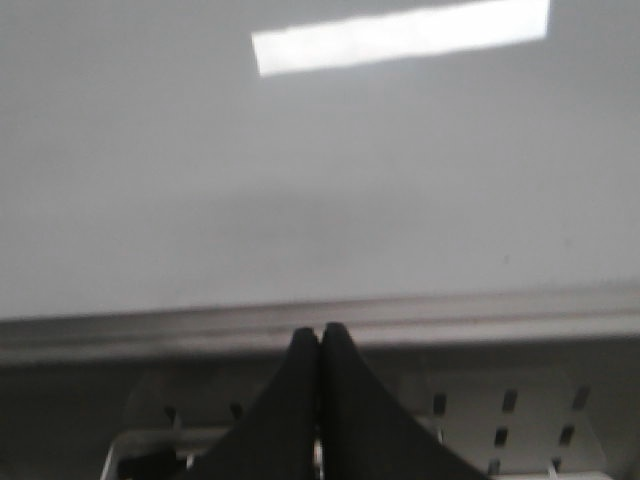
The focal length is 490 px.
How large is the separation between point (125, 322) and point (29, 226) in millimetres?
56

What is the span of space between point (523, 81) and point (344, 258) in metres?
0.098

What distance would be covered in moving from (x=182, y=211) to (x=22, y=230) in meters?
0.067

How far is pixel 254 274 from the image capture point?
7.95 inches

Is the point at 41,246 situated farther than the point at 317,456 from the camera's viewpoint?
Yes

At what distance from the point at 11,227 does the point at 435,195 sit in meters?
0.175

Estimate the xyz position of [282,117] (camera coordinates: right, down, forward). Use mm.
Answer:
(-17, -45, 197)

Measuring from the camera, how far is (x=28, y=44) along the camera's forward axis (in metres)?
0.204

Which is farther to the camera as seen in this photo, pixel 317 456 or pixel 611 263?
pixel 611 263

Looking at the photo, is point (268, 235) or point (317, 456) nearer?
point (317, 456)

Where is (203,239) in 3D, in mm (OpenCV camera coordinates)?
(-50, 4, 202)

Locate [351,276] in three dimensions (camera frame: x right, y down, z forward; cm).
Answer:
(1.1, 1.9, 20.0)

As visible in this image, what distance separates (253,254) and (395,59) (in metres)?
0.097

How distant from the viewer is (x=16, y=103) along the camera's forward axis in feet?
0.670

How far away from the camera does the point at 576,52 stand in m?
0.189

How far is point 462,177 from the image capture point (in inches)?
7.68

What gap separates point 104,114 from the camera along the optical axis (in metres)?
0.202

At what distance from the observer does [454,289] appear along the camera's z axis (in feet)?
0.652

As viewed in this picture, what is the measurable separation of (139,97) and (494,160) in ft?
0.475

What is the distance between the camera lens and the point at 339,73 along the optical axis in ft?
0.641

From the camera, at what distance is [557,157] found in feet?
0.645
